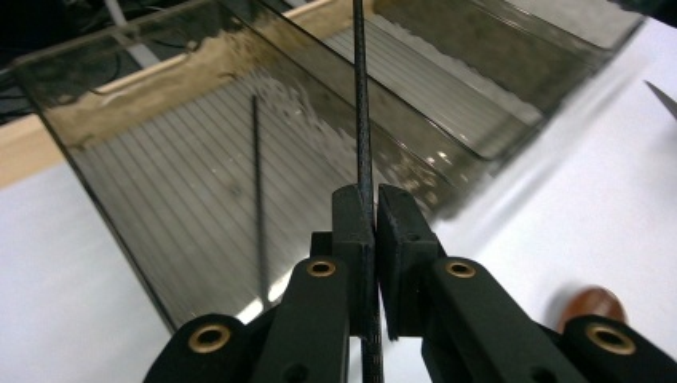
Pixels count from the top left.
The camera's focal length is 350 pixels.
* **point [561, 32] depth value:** 29 cm.
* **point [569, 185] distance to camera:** 30 cm.
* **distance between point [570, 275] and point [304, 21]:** 34 cm.
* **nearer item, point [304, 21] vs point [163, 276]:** Point [163, 276].
